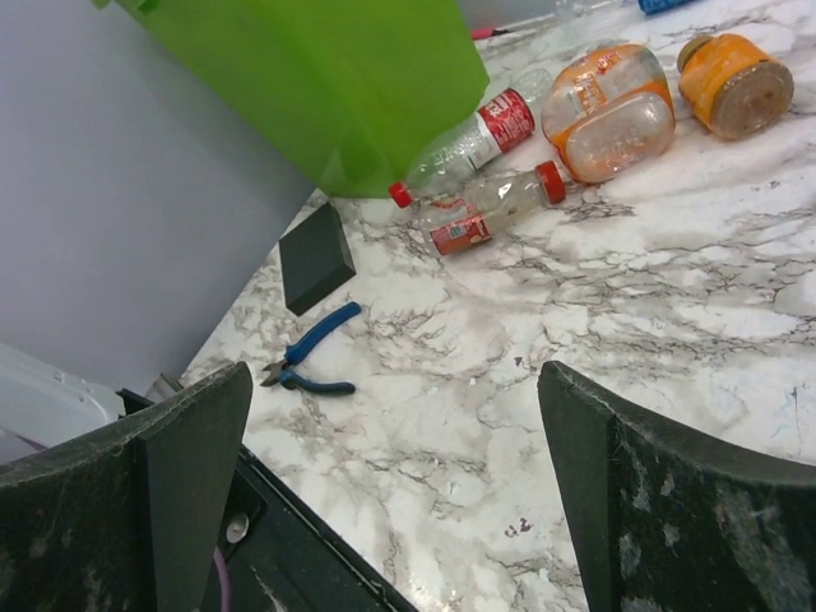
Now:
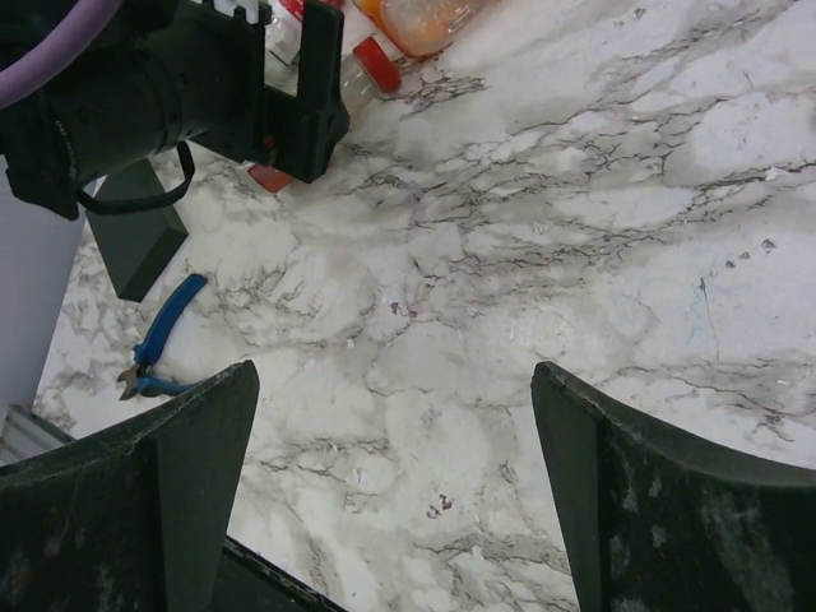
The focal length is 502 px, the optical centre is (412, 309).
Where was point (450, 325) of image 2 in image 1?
hidden
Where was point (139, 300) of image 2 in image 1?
[299, 314]
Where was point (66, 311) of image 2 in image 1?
[234, 312]
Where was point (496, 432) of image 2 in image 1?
hidden
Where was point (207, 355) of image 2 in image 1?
[344, 367]
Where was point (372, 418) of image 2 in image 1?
[476, 444]
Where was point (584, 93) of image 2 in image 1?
[716, 232]
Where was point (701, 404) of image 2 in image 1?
hidden
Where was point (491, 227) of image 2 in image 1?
[616, 316]
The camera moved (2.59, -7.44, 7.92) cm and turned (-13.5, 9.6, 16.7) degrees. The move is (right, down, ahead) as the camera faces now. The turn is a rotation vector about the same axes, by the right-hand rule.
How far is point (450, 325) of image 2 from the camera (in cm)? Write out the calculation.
In image 1: hidden, so can't triangulate
Depth by eye ≈ 33.5 cm
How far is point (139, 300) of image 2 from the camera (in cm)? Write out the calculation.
In image 1: (299, 314)
Lens distortion: small
With the camera's turn undone = (299, 314) rotated by (13.5, -9.6, -16.7) degrees = (193, 240)
Shift in y = 240 - 300 = -60 px
Pixels from centre = 240 - 309 = -69 px
Depth = (focal length × move down - pixels from centre × move ahead) / shift = (502 × (-7.44) - (-69) × 7.92) / (-60) = (-3734.88 - (-546.48)) / (-60) = -3188.4 / (-60) = 53.1 cm
